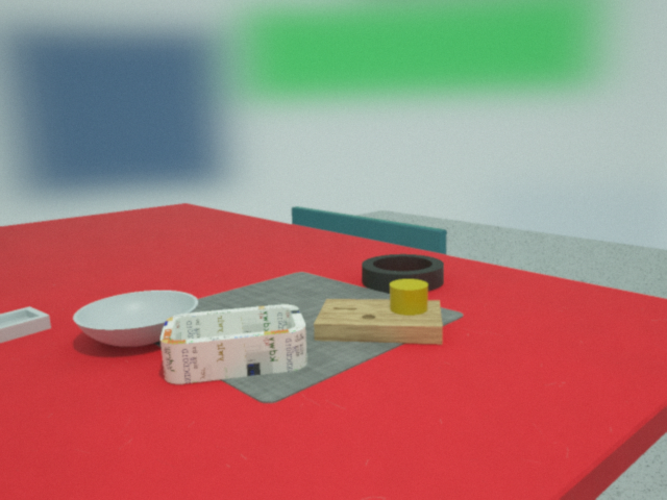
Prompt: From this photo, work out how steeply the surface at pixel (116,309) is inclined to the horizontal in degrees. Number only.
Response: 51

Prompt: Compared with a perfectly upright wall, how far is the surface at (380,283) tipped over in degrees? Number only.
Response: 0

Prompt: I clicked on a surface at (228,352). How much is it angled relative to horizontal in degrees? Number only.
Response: 90

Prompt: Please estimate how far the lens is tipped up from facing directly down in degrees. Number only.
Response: 77

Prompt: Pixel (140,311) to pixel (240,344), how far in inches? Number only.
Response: 8

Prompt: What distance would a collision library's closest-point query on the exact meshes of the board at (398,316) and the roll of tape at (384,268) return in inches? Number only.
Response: 3

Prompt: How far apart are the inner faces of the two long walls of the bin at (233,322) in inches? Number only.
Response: 2

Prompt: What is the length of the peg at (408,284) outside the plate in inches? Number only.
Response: 1

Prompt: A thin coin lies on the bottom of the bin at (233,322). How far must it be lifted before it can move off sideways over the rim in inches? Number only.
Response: 1

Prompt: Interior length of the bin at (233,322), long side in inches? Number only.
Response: 4

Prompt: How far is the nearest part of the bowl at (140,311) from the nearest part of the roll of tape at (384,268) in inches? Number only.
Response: 9

